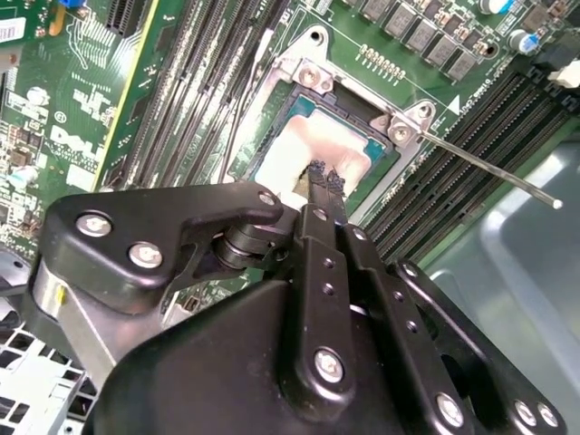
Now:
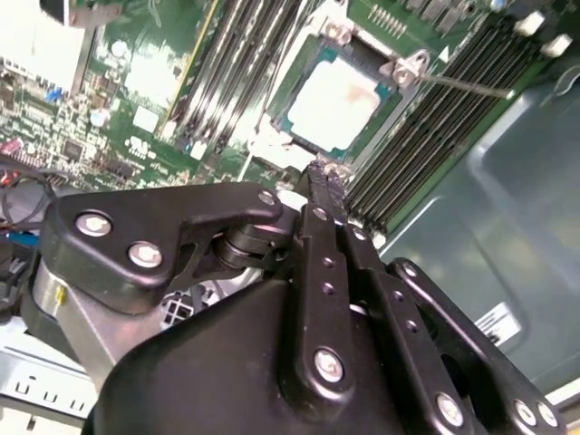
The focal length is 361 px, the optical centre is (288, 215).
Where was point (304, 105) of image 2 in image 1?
[274, 166]
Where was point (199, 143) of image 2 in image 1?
hidden
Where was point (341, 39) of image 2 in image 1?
[320, 87]
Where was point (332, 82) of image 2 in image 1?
[309, 138]
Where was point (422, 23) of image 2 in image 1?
[427, 67]
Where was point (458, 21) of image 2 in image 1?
[473, 65]
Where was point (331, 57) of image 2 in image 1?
[308, 108]
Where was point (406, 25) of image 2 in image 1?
[406, 70]
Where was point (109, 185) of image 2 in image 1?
hidden
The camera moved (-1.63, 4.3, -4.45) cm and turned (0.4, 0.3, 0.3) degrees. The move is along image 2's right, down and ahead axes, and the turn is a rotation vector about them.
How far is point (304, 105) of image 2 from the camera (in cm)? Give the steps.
In image 1: (274, 166)
Lens distortion: small
Corrected for the turn = (274, 166) rotated by (-0.4, -0.3, -0.3) degrees = (272, 169)
Disparity in y = 169 - 105 = 64 px
Pixels from centre = 169 - 215 = -46 px
Depth = (focal length × move down - pixels from centre × move ahead) / disparity = (361 × 4.3 - (-46) × (-4.45)) / 64 = (1552.3 - 204.7) / 64 = 1347.6 / 64 = 21.1 cm
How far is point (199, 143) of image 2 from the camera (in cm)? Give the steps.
In image 1: hidden, so can't triangulate
Estimated depth ≈ 21.5 cm
